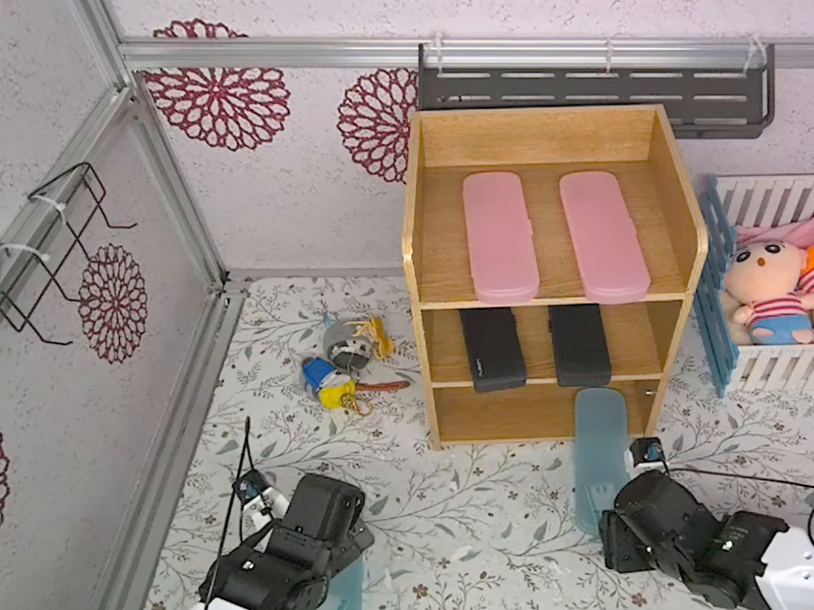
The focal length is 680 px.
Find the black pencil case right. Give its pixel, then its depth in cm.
(583, 324), 92.5 cm
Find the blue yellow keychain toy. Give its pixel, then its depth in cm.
(336, 390), 102.8 cm
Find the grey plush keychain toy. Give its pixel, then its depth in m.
(347, 352), 1.055 m
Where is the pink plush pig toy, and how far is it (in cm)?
(763, 269), 103.5 cm
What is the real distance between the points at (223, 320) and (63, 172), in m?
0.408
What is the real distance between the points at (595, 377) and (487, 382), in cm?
13.9
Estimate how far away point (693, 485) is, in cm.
97.4
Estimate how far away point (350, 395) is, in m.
1.045
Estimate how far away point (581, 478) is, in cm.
95.7
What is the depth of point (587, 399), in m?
1.018
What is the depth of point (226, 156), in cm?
109.1
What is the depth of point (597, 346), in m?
0.897
